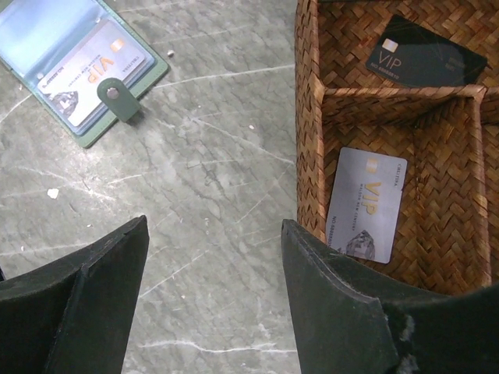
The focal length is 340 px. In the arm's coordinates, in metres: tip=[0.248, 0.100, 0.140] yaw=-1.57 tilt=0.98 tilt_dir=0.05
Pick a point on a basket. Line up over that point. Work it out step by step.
Basket: at (458, 128)
Where the gripper would land: (231, 225)
Gap right in the picture ≈ 0.151 m
Gap up in the picture ≈ 0.062 m
Picture right, in the arm's axes = (cos(yaw), sin(yaw)) = (cos(-1.57), sin(-1.57)) = (0.001, -1.000)
Picture up, in the arm's axes = (-sin(yaw), cos(yaw)) = (1.000, 0.001)
Move = gap right × picture right + gap up × picture up = 0.151 × (0.001, -1.000) + 0.062 × (1.000, 0.001) = (0.062, -0.151) m
Goal = tip + move = (0.248, 0.100) + (0.062, -0.151) = (0.310, -0.051) m
Length of the move = √(0.062² + (-0.151)²) = 0.163 m
Lined up before the move (within 0.02 m)? 0.163 ≥ 0.02, so no
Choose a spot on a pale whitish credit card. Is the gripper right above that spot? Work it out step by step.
Pale whitish credit card: at (364, 202)
Where the gripper would land: (231, 225)
Gap right in the picture ≈ 0.109 m
Gap up in the picture ≈ 0.018 m
Picture right, in the arm's axes = (cos(yaw), sin(yaw)) = (cos(-1.57), sin(-1.57)) = (0.001, -1.000)
Picture up, in the arm's axes = (-sin(yaw), cos(yaw)) = (1.000, 0.001)
Move = gap right × picture right + gap up × picture up = 0.109 × (0.001, -1.000) + 0.018 × (1.000, 0.001) = (0.018, -0.109) m
Goal = tip + move = (0.248, 0.100) + (0.018, -0.109) = (0.266, -0.009) m
Length of the move = √(0.018² + (-0.109)²) = 0.110 m
Lined up (within 0.02 m)? 0.110 ≥ 0.02, so no
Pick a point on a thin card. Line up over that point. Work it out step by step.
Thin card: at (417, 58)
Where the gripper would land: (231, 225)
Gap right in the picture ≈ 0.157 m
Gap up in the picture ≈ 0.138 m
Picture right, in the arm's axes = (cos(yaw), sin(yaw)) = (cos(-1.57), sin(-1.57)) = (0.001, -1.000)
Picture up, in the arm's axes = (-sin(yaw), cos(yaw)) = (1.000, 0.001)
Move = gap right × picture right + gap up × picture up = 0.157 × (0.001, -1.000) + 0.138 × (1.000, 0.001) = (0.138, -0.157) m
Goal = tip + move = (0.248, 0.100) + (0.138, -0.157) = (0.386, -0.057) m
Length of the move = √(0.138² + (-0.157)²) = 0.209 m
Lined up before the move (within 0.02 m)? 0.209 ≥ 0.02, so no
